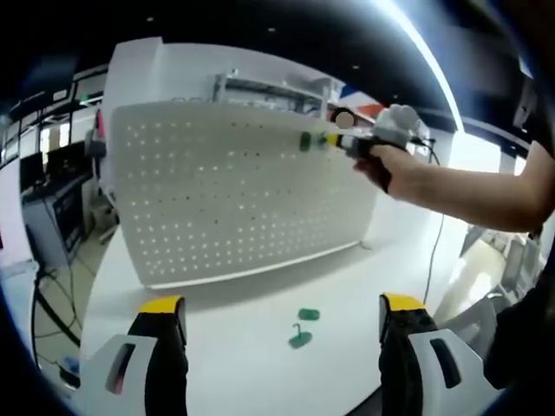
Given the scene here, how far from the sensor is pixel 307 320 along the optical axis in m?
0.322

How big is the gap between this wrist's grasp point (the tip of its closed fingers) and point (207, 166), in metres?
0.242

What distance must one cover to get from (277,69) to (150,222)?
3.157m

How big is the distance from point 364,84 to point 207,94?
10.026ft

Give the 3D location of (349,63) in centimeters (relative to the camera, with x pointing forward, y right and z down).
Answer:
(227.4, 121.1, -258.9)

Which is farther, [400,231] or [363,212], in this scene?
[400,231]

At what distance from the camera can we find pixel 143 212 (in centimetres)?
25.9

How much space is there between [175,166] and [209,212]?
0.349 feet

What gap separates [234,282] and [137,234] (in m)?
0.241

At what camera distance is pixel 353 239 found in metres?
0.613

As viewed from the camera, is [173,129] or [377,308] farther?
[377,308]

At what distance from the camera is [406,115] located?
0.205m

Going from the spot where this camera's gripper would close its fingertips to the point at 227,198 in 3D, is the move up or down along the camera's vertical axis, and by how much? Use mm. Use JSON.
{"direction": "up", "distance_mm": 76}

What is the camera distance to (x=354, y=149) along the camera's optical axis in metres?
0.291

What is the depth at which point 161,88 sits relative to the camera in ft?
5.635

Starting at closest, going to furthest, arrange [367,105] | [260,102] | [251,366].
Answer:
[251,366], [260,102], [367,105]

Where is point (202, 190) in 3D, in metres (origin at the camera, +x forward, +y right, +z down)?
(0.302, -0.137, -0.038)

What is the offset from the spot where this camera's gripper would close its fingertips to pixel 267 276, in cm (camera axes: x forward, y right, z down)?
(31.1, -3.0, 10.7)

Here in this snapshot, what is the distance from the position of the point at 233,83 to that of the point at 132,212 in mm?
2382

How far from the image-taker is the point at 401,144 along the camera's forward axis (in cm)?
22.8

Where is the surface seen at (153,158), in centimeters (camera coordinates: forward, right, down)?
(23.7, -20.4, -8.6)

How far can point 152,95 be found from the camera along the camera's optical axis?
1.633 m

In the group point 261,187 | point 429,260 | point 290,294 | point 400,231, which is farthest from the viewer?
point 400,231

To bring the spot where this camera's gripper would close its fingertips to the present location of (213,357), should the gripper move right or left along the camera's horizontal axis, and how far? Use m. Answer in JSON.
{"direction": "left", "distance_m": 0.108}

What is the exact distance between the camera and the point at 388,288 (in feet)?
1.355

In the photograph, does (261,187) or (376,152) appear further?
(261,187)

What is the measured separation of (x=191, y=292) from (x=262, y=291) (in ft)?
0.528
